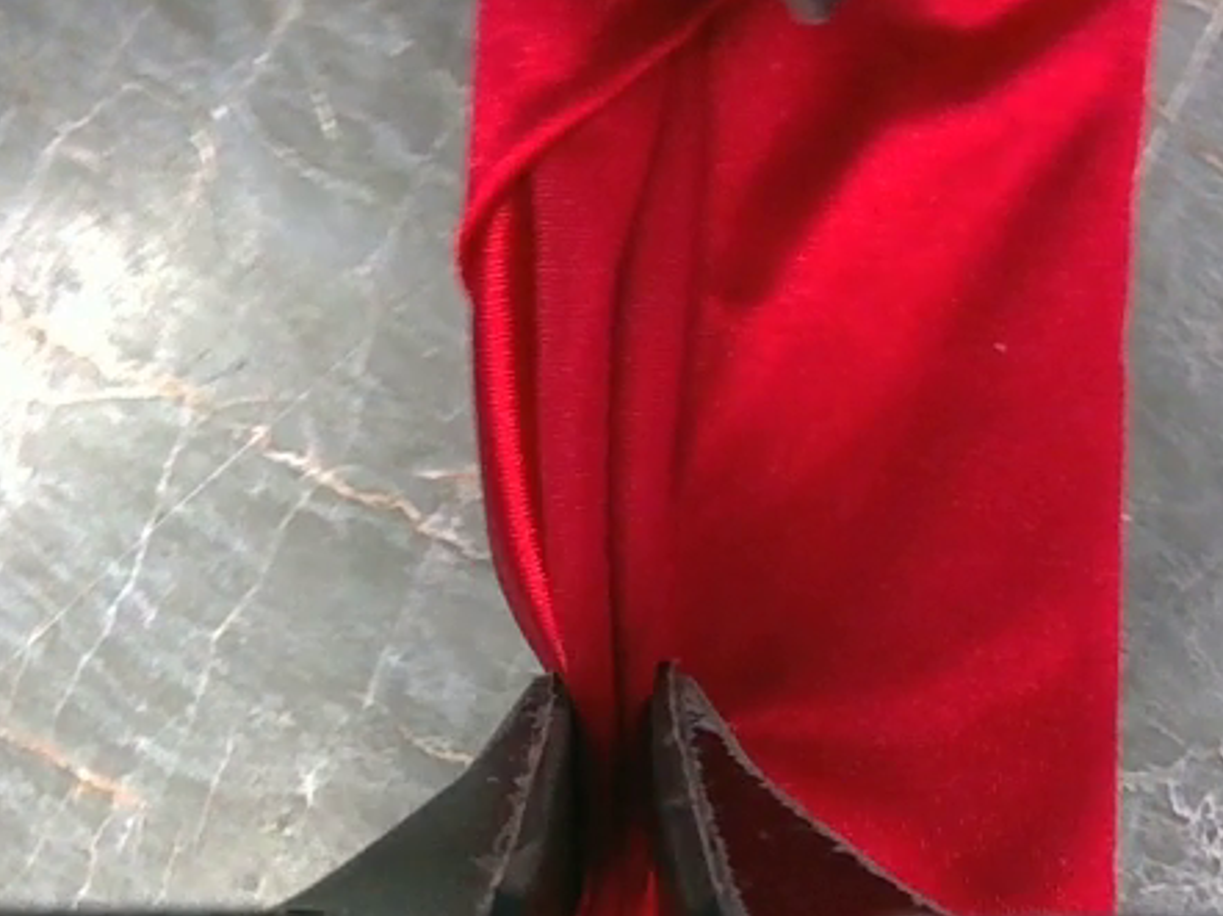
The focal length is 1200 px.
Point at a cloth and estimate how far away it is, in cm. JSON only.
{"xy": [798, 222], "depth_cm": 14.7}
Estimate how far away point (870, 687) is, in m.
0.157
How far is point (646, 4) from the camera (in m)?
0.140
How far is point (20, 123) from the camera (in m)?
0.137
